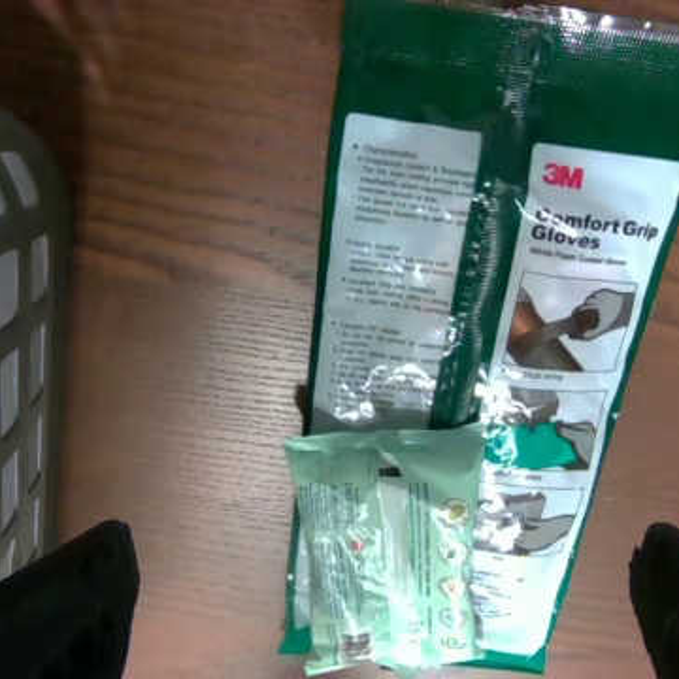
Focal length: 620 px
how far the packet located at [385, 515] from gripper fingers
[cm] Return JSON.
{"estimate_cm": 16.4}
